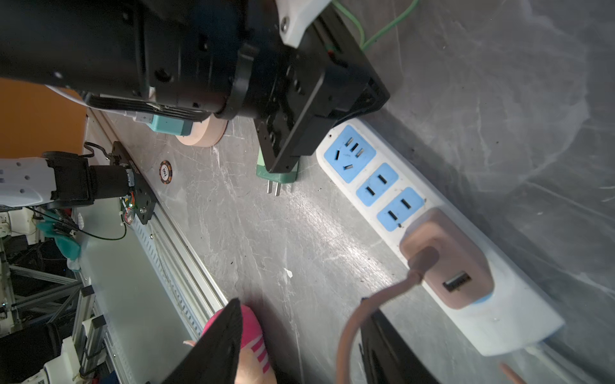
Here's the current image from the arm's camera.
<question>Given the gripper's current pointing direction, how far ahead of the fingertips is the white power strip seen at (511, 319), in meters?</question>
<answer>0.024 m</answer>
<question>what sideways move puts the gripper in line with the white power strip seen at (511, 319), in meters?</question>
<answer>0.130 m to the right</answer>
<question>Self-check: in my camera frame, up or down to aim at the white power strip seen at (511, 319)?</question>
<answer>down</answer>
